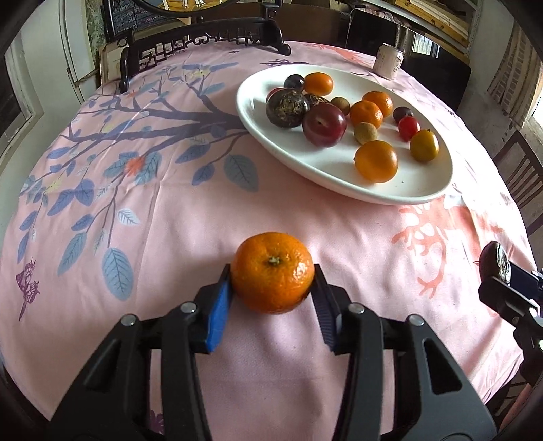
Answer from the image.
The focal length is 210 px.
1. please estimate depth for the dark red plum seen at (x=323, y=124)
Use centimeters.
15.9
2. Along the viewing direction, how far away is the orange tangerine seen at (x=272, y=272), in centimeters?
9.5
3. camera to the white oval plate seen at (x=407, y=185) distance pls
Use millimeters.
169
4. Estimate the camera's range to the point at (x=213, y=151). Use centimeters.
18.3
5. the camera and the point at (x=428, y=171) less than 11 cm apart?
no
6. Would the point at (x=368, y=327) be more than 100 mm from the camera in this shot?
no
